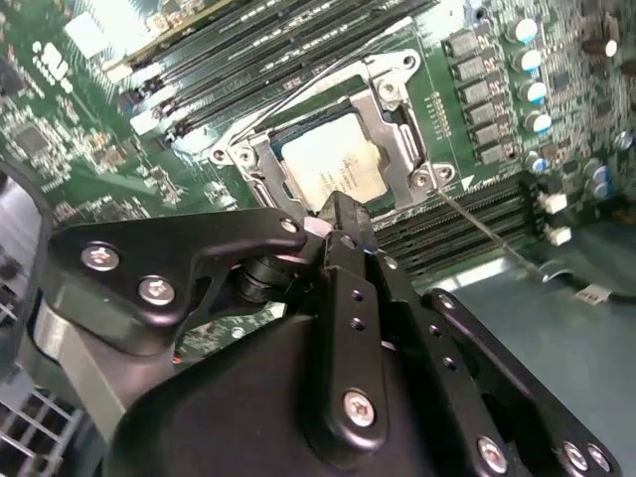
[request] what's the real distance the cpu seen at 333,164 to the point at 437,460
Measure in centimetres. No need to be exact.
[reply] 14 centimetres
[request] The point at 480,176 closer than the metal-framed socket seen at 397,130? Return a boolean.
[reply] false
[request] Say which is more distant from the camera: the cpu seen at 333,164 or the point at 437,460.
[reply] the cpu seen at 333,164
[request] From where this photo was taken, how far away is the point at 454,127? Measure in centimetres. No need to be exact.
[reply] 18 centimetres
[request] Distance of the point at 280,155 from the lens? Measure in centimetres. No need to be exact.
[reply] 18 centimetres
